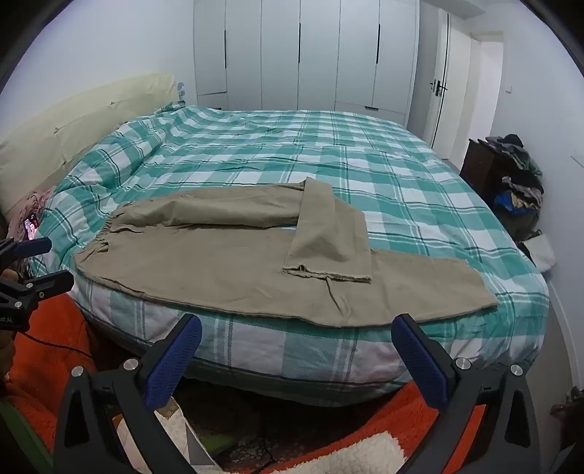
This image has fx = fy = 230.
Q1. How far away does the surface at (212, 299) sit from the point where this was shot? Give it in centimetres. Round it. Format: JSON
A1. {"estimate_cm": 31}

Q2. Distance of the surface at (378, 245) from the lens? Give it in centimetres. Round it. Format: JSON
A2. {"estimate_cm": 44}

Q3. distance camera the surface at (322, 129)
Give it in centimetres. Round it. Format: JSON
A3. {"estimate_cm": 106}

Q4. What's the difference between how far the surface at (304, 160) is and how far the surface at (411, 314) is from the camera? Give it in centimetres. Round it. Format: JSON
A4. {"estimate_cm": 45}

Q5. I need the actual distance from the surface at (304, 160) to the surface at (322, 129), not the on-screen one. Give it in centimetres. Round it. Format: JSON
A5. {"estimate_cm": 47}

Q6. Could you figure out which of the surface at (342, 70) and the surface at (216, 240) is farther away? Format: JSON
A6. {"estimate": "surface at (342, 70)"}

